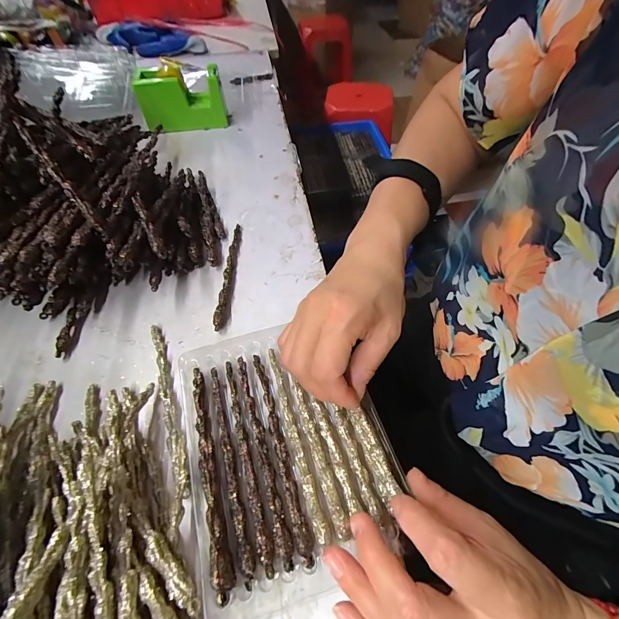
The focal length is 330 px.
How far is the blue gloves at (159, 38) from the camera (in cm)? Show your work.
Edges: (97, 33), (207, 49)
Actual size ≈ 26.2 cm
Size in the image = √((207 - 97)² + (49 - 33)²) = 111 px
Distance = focal length · actual size / size in the image = 330 · 26.2 / 111 = 77.9 cm
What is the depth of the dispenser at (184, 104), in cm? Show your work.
Edges: (135, 95), (224, 95)
Actual size ≈ 14.7 cm
Size in the image = 224 - 135 = 89 px
Distance = focal length · actual size / size in the image = 330 · 14.7 / 89 = 54.5 cm
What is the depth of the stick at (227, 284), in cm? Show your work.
Edges: (241, 228), (217, 331)
Actual size ≈ 11.5 cm
Size in the image = √((241 - 217)² + (331 - 228)²) = 106 px
Distance = focal length · actual size / size in the image = 330 · 11.5 / 106 = 35.8 cm
